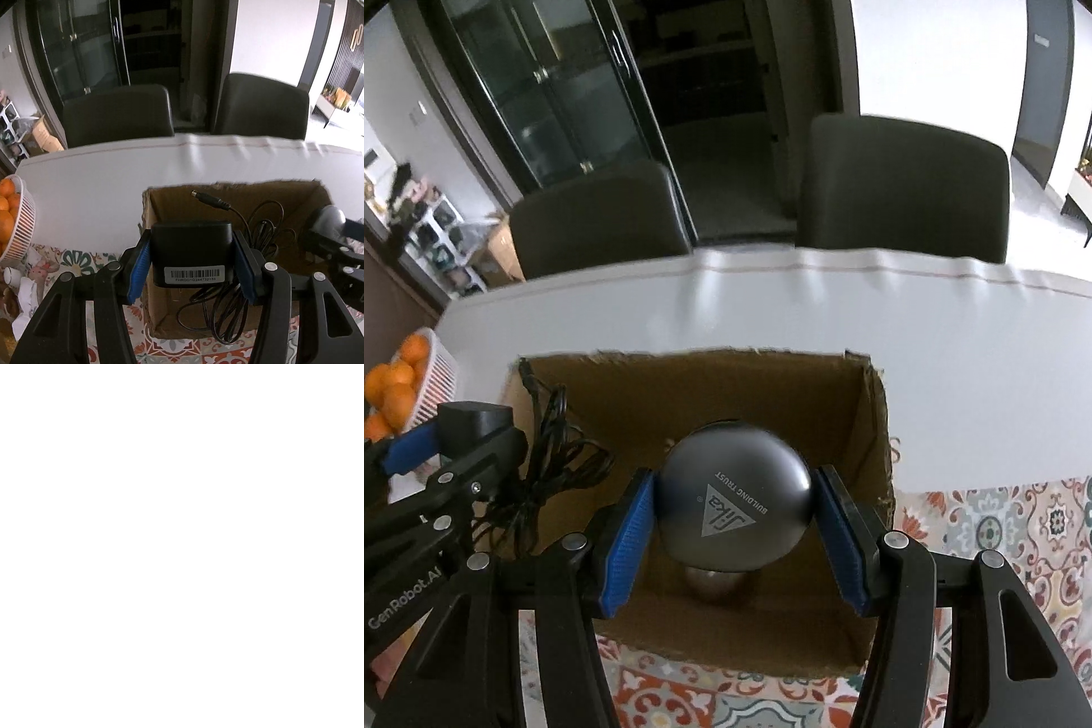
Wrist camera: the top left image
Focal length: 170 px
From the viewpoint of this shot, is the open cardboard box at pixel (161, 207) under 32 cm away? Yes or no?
Yes.

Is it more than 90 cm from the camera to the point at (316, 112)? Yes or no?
Yes.

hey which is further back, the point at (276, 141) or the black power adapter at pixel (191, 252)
point at (276, 141)

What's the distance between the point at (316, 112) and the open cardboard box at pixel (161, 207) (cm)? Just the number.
285.3

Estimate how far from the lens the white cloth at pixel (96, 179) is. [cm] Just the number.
37.9

